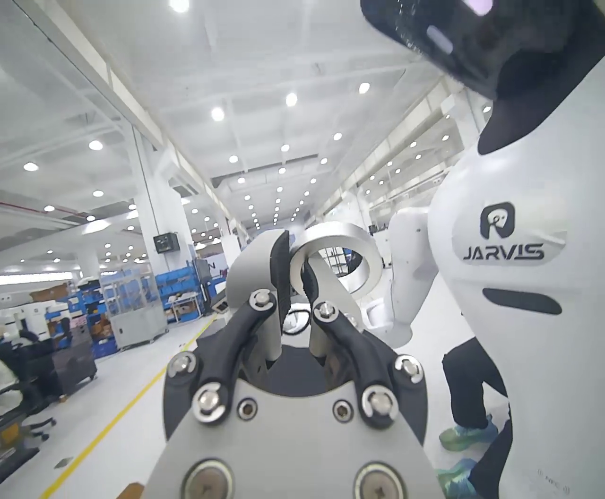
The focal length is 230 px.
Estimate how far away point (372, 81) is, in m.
5.558
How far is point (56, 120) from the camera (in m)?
4.105
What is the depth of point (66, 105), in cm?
390.1
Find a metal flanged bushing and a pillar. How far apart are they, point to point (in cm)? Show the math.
Metal flanged bushing: at (328, 234), depth ≈ 11.8 cm
Pillar: at (160, 210), depth ≈ 598.2 cm
Gap in the image plane ≈ 380.3 cm
Depth gap = 598.2 - 11.8 = 586.4 cm
Distance = √(gap in the image plane² + depth gap²) = √(380.3² + 586.4²) = 698.9 cm
